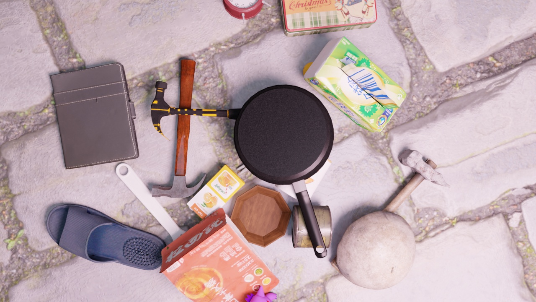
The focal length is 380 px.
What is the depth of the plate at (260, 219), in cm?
84.1
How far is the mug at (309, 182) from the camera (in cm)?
81.8
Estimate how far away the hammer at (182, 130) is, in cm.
83.3
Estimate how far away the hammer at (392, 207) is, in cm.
84.5
